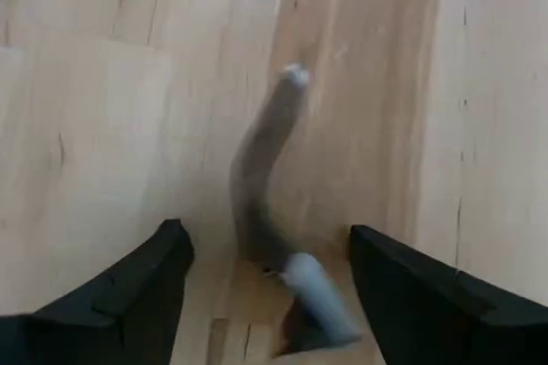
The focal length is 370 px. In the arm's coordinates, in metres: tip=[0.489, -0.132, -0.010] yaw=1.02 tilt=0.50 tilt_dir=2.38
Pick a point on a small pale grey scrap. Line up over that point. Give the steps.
Small pale grey scrap: pixel (320, 303)
Going straight down, the gripper lands at: (272, 242)
Error right in the image ≈ 0.013 m
Error up in the image ≈ -0.017 m
Image right, in the arm's axes = (cos(yaw), sin(yaw)) = (cos(1.02), sin(1.02)) = (0.523, 0.852)
Image up, in the arm's axes = (-sin(yaw), cos(yaw)) = (-0.852, 0.523)
Move = error right × image right + error up × image up = 0.013 × (0.523, 0.852) + (-0.017) × (-0.852, 0.523) = (0.021, 0.002) m
Goal = tip + move = (0.489, -0.132) + (0.021, 0.002) = (0.510, -0.130) m
Length of the move = √(0.021² + 0.002²) = 0.021 m
Lined up to begin with (within 0.02 m)? 0.021 ≥ 0.02, so no
